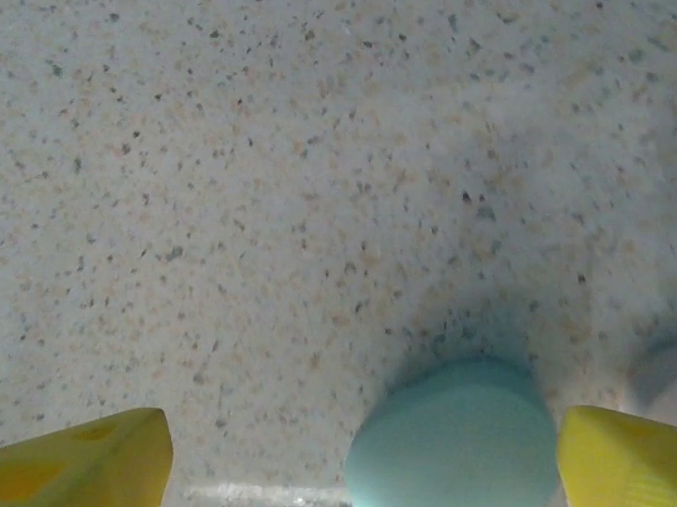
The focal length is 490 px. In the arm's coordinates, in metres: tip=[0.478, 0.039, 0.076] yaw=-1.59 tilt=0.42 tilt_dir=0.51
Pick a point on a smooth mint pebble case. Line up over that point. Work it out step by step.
Smooth mint pebble case: at (454, 452)
Where the gripper would land: (404, 342)
Gap right in the picture: about 0.015 m
Gap up in the picture: about -0.021 m
Picture right, in the arm's axes = (cos(yaw), sin(yaw)) = (cos(-1.59), sin(-1.59)) = (-0.019, -1.000)
Picture up, in the arm's axes = (-sin(yaw), cos(yaw)) = (1.000, -0.019)
Move = gap right * picture right + gap up * picture up = 0.015 * (-0.019, -1.000) + (-0.021) * (1.000, -0.019) = (-0.021, -0.015) m
New position = tip + move = (0.478, 0.039) + (-0.021, -0.015) = (0.457, 0.024) m
Length of the move = sqrt((-0.021)^2 + (-0.015)^2) = 0.026 m
Lined up to begin with (within 0.02 m)? 0.026 >= 0.02, so no
